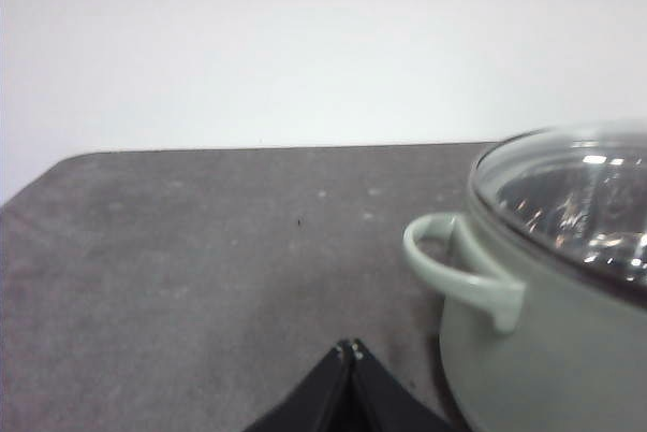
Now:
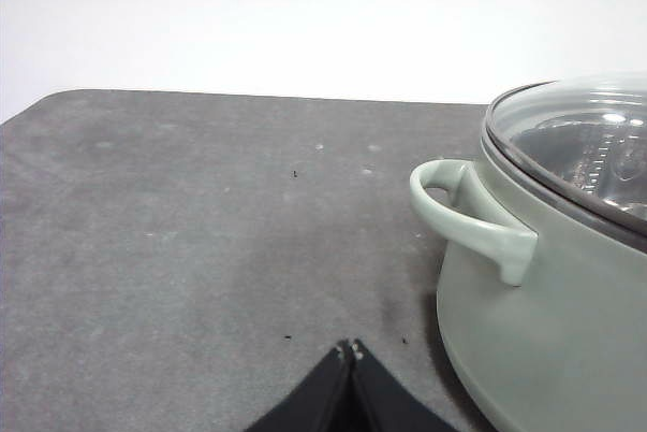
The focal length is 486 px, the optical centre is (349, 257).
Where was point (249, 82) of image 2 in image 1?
[251, 135]
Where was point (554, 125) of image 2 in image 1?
[537, 172]
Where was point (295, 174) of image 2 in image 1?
[299, 223]
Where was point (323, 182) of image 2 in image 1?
[326, 229]
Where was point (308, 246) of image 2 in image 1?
[314, 294]
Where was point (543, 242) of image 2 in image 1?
[530, 292]
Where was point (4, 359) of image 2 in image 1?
[28, 424]
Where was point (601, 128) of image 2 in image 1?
[584, 171]
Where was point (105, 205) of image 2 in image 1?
[119, 265]
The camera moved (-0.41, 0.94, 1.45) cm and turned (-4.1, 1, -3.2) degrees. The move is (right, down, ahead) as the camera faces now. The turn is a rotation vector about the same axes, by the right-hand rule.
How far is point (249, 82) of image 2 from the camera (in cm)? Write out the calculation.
Match in image 1: (251, 135)
Lens distortion: small
Corrected for the turn = (251, 135) rotated by (4.1, -1, 3.2) degrees = (248, 91)
Shift in y = 91 − 82 = 9 px, too small to triangulate
Estimated depth ≈ 73.1 cm
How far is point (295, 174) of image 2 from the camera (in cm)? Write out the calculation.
Match in image 1: (299, 223)
Lens distortion: small
Corrected for the turn = (299, 223) rotated by (4.1, -1, 3.2) degrees = (293, 185)
Shift in y = 185 − 174 = 11 px
Pixels from centre = 185 − 257 = -72 px
Depth = (focal length × move down − pixels from centre × move ahead) ÷ shift = (486 × 0.94 − (-72) × 1.45) ÷ 11 = (456.84 − (-104.4)) ÷ 11 = 561.24 ÷ 11 = 51.0 cm
